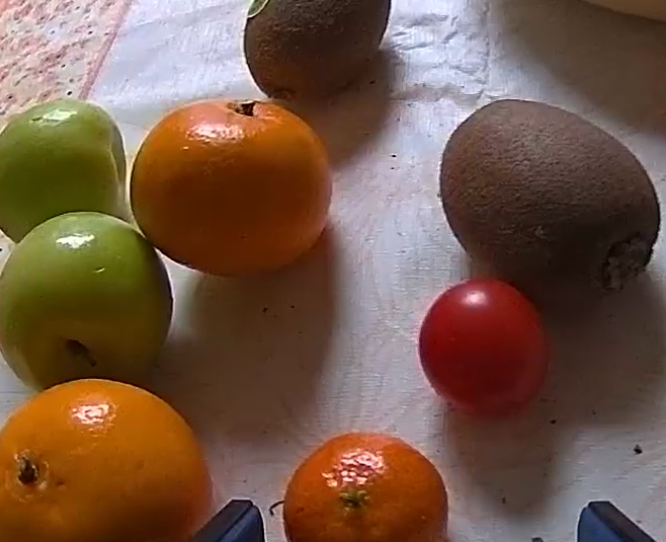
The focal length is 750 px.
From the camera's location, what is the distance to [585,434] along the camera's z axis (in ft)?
0.563

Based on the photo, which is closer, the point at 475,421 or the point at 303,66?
the point at 475,421

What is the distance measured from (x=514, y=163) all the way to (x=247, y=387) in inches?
3.72

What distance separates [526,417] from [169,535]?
0.296 feet

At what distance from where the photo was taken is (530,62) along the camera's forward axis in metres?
0.245

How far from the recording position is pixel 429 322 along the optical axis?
176mm

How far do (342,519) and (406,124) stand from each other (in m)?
0.140

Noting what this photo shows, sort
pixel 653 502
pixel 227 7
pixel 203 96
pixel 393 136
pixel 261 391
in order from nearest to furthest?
pixel 653 502, pixel 261 391, pixel 393 136, pixel 203 96, pixel 227 7

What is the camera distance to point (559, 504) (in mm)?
164

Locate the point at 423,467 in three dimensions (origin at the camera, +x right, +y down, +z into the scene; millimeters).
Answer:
(19, 42, 157)

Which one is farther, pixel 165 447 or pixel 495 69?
pixel 495 69

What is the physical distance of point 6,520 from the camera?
0.514 ft

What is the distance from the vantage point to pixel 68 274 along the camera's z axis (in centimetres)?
19.4

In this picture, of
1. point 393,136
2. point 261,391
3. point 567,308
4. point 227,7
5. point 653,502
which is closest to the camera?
point 653,502

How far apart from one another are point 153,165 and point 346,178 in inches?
2.54

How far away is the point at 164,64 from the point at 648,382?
23.4 cm

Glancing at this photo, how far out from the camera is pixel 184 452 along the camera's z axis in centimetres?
17.3

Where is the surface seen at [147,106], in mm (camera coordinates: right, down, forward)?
(-76, -67, 297)

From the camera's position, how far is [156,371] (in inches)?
8.74

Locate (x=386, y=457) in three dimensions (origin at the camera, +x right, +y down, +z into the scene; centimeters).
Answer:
(1.1, 3.9, 15.6)

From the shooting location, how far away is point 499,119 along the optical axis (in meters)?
0.192

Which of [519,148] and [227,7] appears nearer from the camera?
[519,148]

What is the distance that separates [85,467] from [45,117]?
0.129 metres
